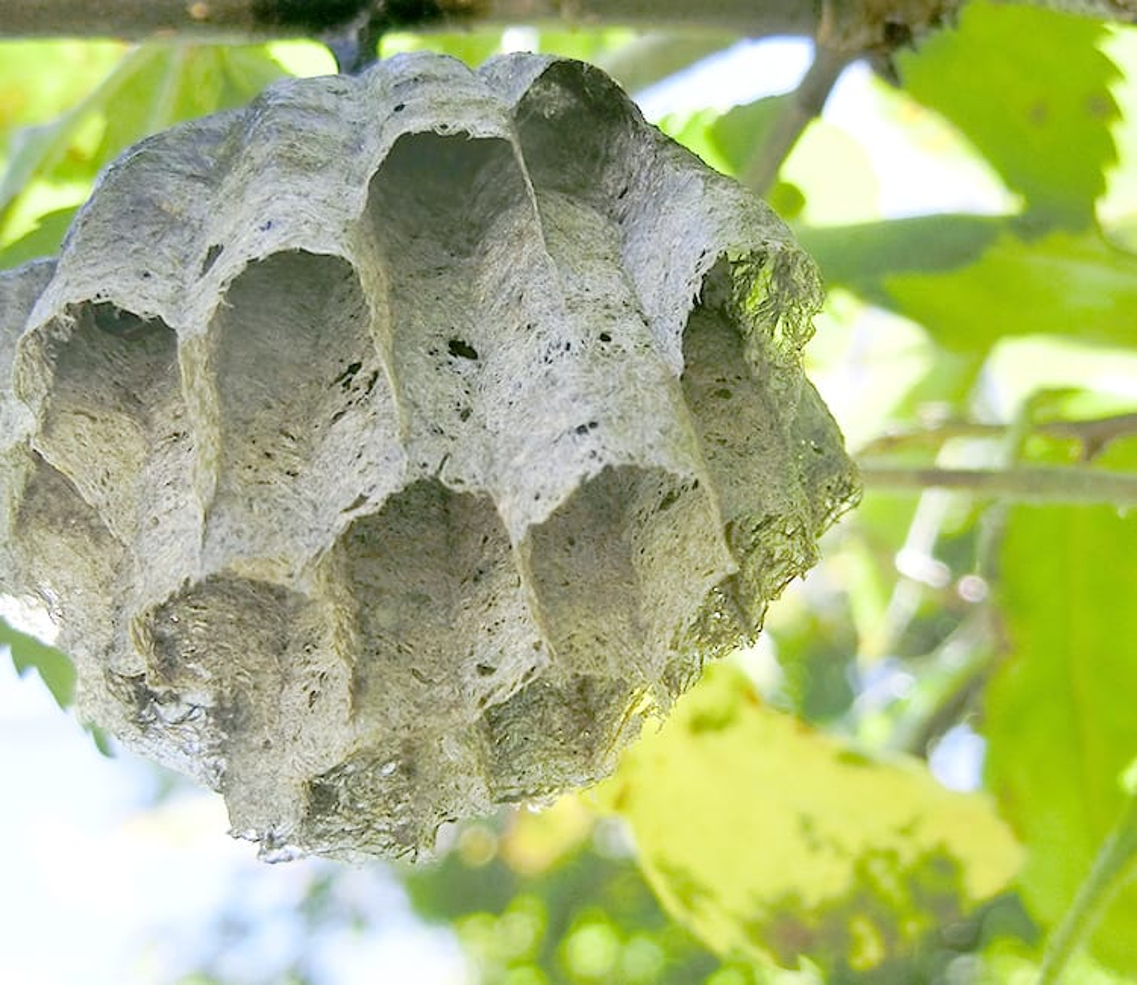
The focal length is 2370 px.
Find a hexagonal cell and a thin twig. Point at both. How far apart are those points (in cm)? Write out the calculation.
Hexagonal cell: at (294, 411), depth ≈ 8.0 cm
Thin twig: at (796, 115), depth ≈ 10.3 cm
Difference in the image plane ≈ 2.4 cm
Depth difference = 10.3 - 8.0 = 2.3 cm
Straight-line distance = √(difference in the image plane² + depth difference²) = √(2.4² + 2.3²) = 3.3 cm
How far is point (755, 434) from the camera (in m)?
0.082
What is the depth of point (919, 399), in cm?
14.0
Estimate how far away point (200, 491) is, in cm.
7.7
